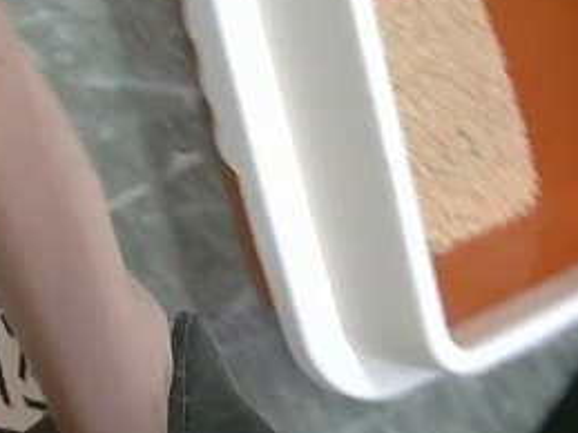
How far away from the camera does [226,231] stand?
51.7 cm

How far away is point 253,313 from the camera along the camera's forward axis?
53.0 cm

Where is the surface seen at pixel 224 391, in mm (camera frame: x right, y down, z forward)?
(-8, 20, 102)

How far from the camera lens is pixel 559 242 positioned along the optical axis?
56.1 centimetres

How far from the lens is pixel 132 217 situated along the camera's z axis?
0.484 meters

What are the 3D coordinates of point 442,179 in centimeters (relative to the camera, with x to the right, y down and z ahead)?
(9.7, -2.4, 57.1)

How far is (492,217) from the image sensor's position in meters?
0.590

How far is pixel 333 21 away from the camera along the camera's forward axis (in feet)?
1.189

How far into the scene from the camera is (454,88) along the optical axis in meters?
0.579

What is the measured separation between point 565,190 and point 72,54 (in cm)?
33.3

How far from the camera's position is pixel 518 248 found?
1.898 ft

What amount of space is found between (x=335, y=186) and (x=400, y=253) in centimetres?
4.2

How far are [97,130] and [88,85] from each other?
25mm

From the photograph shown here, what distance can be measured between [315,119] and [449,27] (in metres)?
0.227

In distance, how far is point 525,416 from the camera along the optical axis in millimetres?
659

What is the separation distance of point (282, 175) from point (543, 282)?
0.170m

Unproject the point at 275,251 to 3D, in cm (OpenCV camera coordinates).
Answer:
(-0.7, 1.6, 40.8)

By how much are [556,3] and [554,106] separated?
0.066 metres
